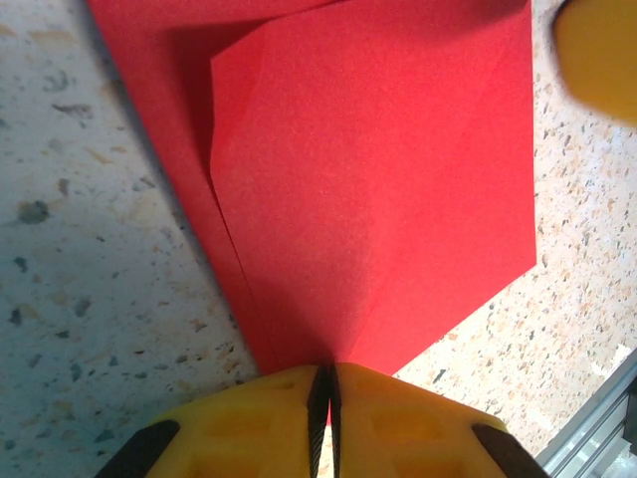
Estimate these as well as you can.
[request] How far apart sideways are the gripper tips and the red paper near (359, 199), and in what direction? In inches, please. Count right as positive.
[reply] 0.3
[request] What's the distance to the red paper from the camera position? In inches, please.
[reply] 3.2
